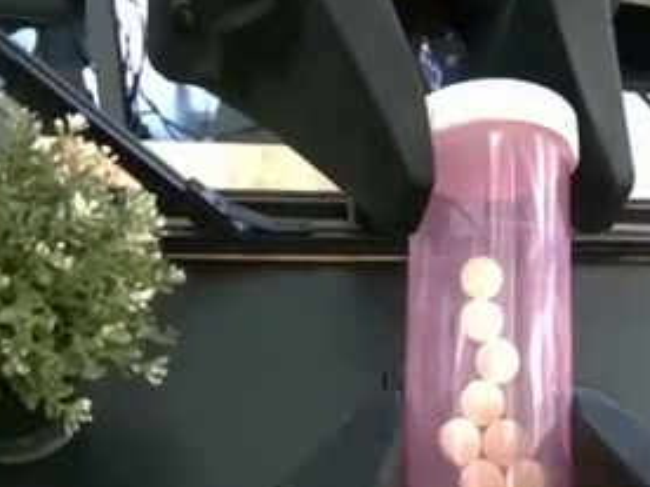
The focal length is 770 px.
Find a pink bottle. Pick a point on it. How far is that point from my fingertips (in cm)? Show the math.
Where the fingertips would meet: at (498, 438), depth ≈ 10.9 cm
Pink bottle: at (491, 243), depth ≈ 10.2 cm
Forward = object depth - fingertip depth = 10.2 - 10.9 = -0.7 cm
Right of the fingertips ≈ -0.2 cm
Down from the fingertips ≈ -2.7 cm
Distance = √(forward² + right² + down²) = √((-0.7)² + (-0.2)² + (-2.7)²) = 2.8 cm
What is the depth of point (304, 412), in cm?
53.3
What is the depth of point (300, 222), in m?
0.706
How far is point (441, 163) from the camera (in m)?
0.105
